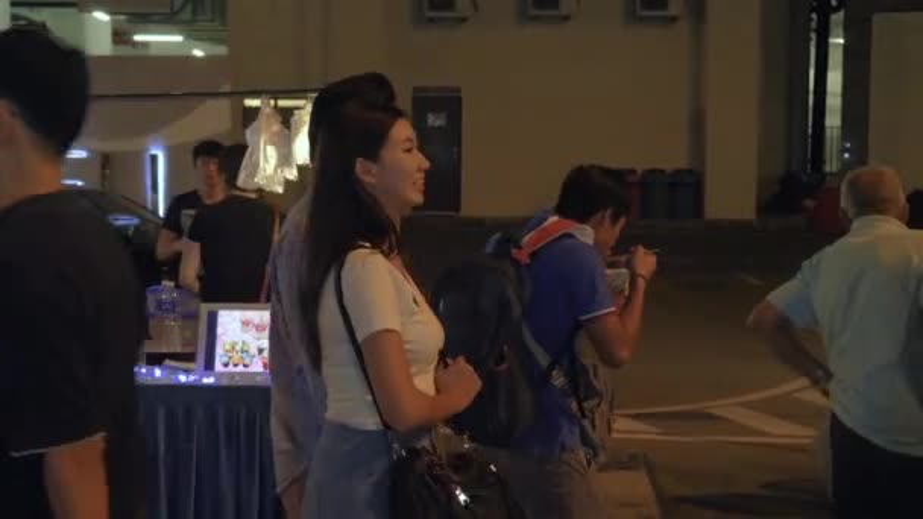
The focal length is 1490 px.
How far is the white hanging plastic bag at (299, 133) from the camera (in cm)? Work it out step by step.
Edges: (306, 103), (304, 166)
True span ~ 35.0 cm
Span in pixels = sqrt((306 - 304)**2 + (166 - 103)**2) = 63 px
Depth = focal length * true span / span in pixels = 1490 * 35.0 / 63 = 827.8 cm
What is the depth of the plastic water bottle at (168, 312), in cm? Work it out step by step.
Edges: (166, 280), (169, 353)
True span ~ 30.7 cm
Span in pixels = sqrt((169 - 166)**2 + (353 - 280)**2) = 73 px
Depth = focal length * true span / span in pixels = 1490 * 30.7 / 73 = 626.6 cm
